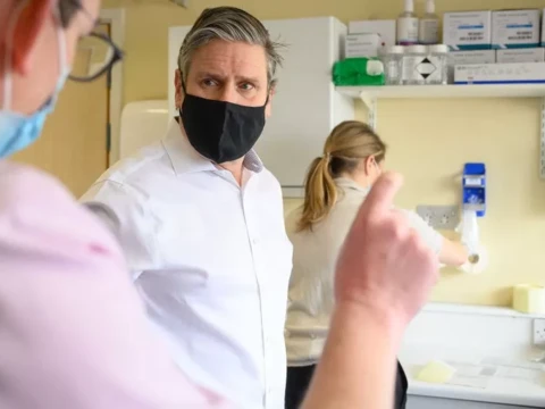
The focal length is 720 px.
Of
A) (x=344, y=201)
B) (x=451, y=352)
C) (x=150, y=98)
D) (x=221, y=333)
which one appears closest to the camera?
(x=221, y=333)

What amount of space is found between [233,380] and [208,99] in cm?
63

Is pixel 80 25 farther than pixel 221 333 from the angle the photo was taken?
No

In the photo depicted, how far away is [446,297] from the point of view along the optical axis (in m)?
2.81

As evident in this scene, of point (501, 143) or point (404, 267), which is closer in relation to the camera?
point (404, 267)

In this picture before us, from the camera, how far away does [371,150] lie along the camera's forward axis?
7.85 feet

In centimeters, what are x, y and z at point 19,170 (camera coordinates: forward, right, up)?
(48, -17, 2)

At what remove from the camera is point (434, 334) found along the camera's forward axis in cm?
275

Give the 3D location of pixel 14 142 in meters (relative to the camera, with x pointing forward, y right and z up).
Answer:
(0.64, -0.23, 0.05)

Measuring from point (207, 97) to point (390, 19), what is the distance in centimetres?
139

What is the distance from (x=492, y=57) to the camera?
265cm

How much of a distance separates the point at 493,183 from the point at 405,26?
26.8 inches

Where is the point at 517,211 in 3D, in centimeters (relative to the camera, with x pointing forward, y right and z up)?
(273, 93, -3)

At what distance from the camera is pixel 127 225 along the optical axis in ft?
4.67

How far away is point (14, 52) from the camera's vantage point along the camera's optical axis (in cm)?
55

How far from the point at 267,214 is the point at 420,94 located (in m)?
1.27

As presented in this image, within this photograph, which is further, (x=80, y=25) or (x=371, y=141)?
(x=371, y=141)

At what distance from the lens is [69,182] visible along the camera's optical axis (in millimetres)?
3316

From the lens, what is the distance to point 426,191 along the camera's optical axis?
2.83 m

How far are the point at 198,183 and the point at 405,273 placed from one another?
956 mm

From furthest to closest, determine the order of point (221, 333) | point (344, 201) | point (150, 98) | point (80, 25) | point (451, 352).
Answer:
point (150, 98), point (451, 352), point (344, 201), point (221, 333), point (80, 25)

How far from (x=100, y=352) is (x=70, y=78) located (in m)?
0.32

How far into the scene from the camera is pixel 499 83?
8.28 ft
